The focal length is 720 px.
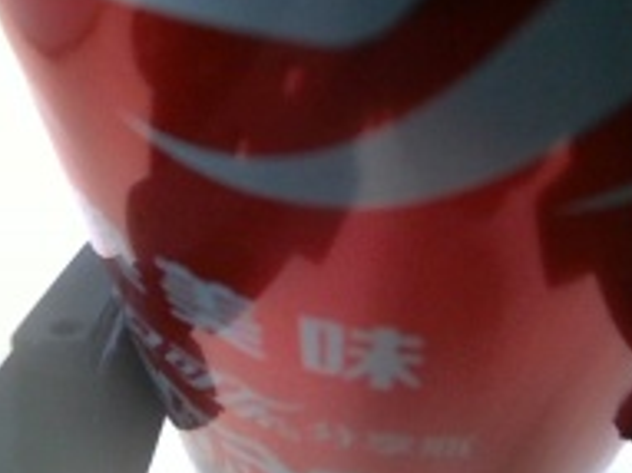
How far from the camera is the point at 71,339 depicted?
73 mm

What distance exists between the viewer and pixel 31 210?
7.35 inches

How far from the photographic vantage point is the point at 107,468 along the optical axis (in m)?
0.078

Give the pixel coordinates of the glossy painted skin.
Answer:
(345, 362)

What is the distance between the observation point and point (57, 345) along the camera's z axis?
0.072 meters

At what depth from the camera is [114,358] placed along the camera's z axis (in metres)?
0.076

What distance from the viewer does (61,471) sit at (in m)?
0.076

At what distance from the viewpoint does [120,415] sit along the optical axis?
0.260ft

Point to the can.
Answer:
[395, 147]

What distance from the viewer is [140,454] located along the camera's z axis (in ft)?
0.283
